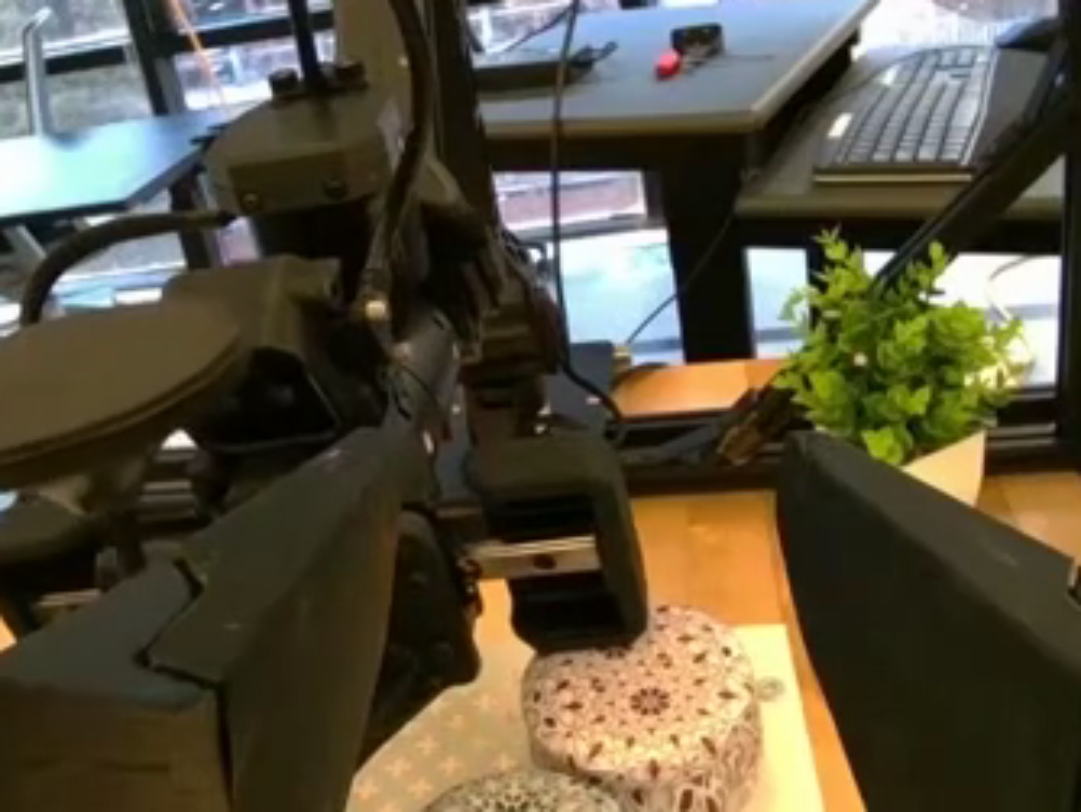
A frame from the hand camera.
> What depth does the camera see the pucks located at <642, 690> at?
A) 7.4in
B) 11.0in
B) 11.0in
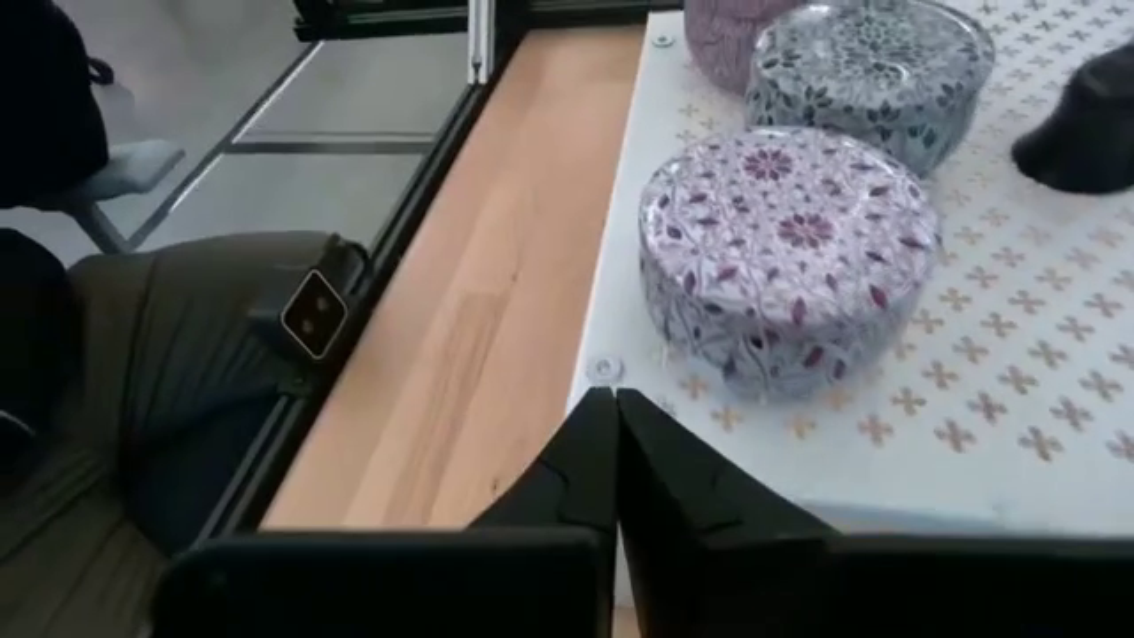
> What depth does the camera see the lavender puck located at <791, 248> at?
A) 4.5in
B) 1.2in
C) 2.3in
A) 4.5in
